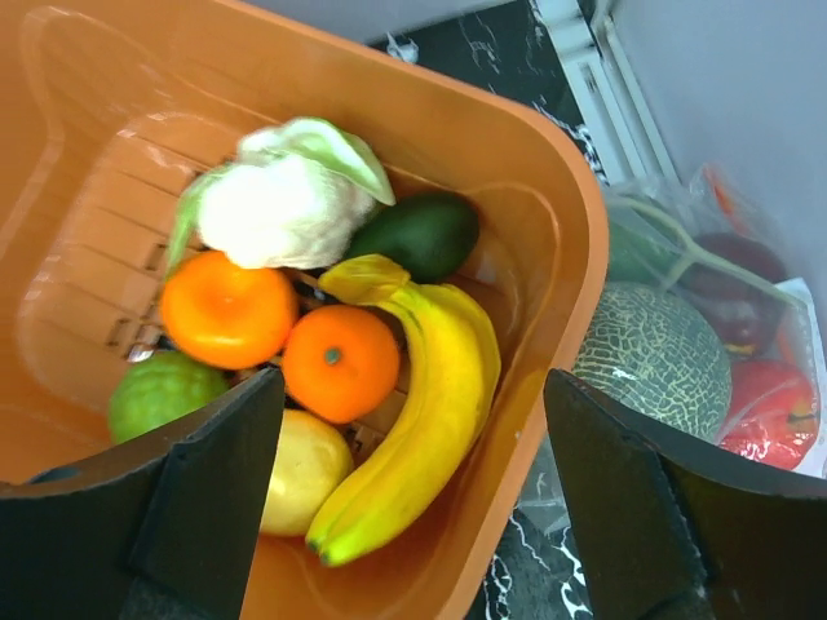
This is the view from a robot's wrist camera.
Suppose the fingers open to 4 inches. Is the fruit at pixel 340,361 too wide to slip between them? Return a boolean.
False

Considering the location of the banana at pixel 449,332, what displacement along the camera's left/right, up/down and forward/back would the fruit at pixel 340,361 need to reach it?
2.5 inches to the right / 0.7 inches up / 0.4 inches back

